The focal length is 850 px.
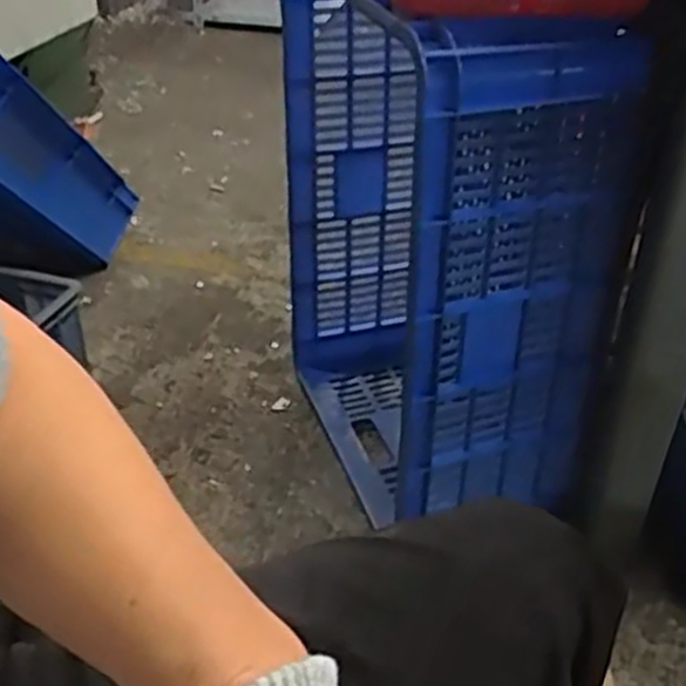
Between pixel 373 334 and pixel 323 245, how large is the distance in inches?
6.81

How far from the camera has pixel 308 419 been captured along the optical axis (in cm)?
123.8

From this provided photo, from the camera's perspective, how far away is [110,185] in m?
1.523

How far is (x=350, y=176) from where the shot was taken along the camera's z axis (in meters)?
1.168

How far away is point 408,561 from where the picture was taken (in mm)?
414

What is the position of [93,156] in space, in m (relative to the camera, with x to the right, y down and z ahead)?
(-0.420, -0.315, 1.449)

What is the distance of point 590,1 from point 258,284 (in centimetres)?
93.1

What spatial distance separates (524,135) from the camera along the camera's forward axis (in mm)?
725

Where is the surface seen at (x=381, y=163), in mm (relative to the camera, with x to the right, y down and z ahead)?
(53, -245, 1156)

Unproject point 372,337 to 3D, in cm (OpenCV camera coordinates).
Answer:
(4.5, -0.9, 131.0)

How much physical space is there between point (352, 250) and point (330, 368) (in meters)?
0.182

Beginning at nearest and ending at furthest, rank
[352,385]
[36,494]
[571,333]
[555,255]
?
[36,494] → [555,255] → [571,333] → [352,385]

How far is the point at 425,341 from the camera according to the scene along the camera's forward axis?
2.695 ft

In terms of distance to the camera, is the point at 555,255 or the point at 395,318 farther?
the point at 395,318

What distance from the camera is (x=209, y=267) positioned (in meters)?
1.612

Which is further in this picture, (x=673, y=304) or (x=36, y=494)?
(x=673, y=304)

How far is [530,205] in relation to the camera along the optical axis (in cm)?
77.2

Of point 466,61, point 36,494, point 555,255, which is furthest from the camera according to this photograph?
point 555,255

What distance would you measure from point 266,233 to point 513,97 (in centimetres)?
103.2

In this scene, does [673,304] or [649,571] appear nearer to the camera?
[673,304]

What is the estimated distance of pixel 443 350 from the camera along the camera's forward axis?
32.60 inches

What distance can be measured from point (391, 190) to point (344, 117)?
0.398 feet

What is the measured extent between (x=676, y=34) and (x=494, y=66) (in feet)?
0.527
